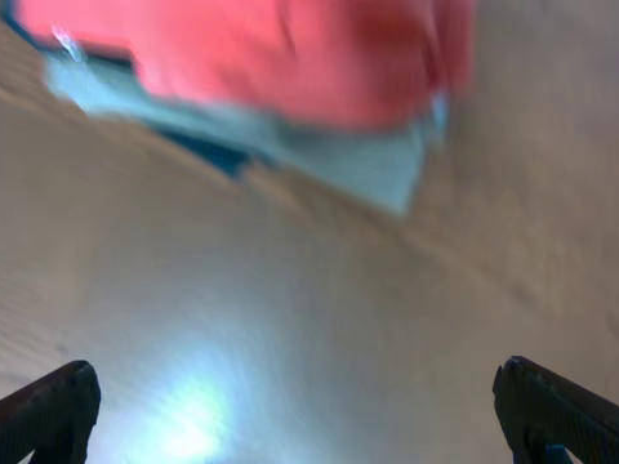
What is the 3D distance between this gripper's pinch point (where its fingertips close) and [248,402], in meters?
0.235

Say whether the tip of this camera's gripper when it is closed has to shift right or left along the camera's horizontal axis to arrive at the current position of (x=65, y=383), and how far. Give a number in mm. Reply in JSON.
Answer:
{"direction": "left", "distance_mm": 45}

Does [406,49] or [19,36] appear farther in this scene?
[19,36]

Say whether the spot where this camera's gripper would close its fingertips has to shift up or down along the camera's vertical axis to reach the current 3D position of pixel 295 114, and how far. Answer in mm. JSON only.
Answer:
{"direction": "up", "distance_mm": 98}

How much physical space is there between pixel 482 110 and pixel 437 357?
194mm

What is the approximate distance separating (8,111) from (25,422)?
323 millimetres

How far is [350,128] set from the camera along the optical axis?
0.229 m

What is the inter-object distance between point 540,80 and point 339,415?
0.993 ft

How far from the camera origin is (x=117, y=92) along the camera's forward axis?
0.913ft

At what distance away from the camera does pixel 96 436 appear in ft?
0.980

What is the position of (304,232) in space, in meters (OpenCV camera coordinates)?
(-0.004, 0.000, 0.316)

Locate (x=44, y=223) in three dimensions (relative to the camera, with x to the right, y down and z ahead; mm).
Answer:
(-198, -6, 305)

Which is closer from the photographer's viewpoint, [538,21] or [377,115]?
[377,115]

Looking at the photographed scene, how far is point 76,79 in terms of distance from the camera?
28.3 cm

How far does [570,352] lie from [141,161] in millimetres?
358

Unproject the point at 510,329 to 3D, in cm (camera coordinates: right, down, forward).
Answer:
(15.2, 7.4, 32.1)

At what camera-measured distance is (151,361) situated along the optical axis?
30.4cm

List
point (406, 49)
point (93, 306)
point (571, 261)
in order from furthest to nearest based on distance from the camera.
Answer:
point (571, 261)
point (93, 306)
point (406, 49)

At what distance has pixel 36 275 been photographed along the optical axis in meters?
0.302

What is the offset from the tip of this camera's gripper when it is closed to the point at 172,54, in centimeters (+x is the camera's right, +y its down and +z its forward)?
(-6.6, -12.3, 11.4)

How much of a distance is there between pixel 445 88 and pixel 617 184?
20.3 centimetres

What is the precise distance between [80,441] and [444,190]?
0.292 m

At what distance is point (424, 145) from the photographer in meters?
0.325

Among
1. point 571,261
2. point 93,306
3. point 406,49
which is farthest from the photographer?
point 571,261

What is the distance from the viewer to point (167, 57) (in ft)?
0.687

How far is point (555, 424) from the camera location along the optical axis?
77 mm
